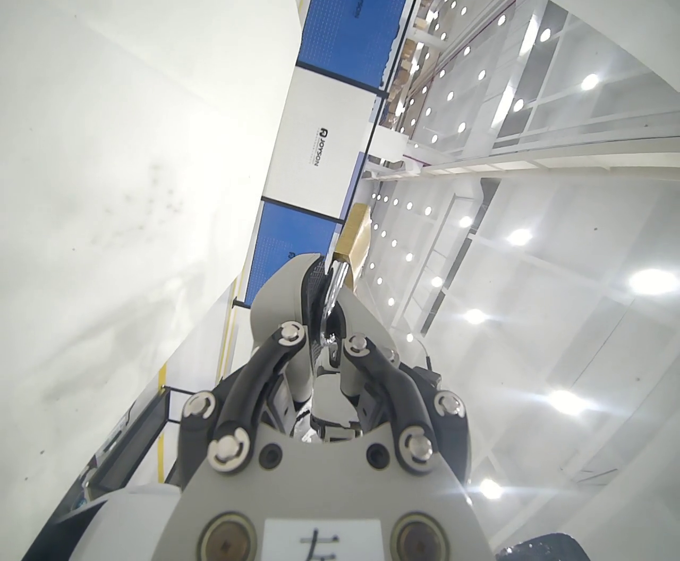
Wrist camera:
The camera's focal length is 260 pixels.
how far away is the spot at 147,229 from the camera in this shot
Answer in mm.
233
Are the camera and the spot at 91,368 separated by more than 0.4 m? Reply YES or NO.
NO
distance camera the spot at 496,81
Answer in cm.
787.7
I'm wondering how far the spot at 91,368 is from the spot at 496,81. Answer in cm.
1165.9
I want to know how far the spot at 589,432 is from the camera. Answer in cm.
533.7
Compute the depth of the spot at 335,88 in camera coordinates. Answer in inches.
108.0
